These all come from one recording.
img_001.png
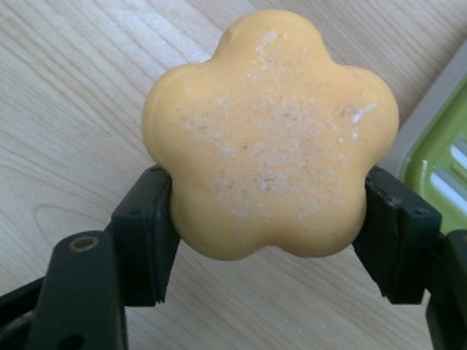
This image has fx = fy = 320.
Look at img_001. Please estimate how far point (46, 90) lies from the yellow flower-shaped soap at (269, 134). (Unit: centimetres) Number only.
11.3
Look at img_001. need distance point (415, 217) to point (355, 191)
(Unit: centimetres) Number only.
1.4
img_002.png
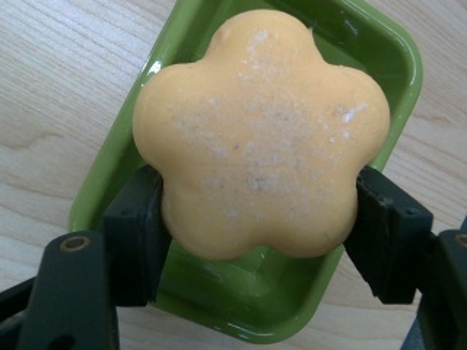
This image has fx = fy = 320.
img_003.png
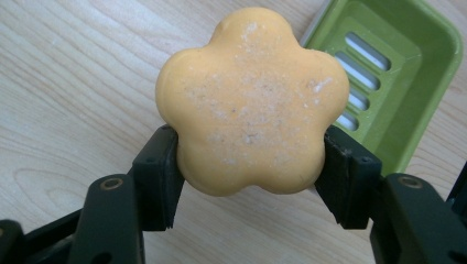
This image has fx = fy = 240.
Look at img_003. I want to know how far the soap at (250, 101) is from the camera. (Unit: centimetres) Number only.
7.0
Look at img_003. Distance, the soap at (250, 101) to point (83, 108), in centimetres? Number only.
12.7
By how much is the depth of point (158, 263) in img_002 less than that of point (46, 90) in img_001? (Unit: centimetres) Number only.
5.9
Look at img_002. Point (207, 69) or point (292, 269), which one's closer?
point (207, 69)
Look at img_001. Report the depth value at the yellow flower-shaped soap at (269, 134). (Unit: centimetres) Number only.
7.0
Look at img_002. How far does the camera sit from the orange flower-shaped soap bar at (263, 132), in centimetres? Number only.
6.9
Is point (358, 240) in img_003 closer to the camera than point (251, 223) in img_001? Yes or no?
No
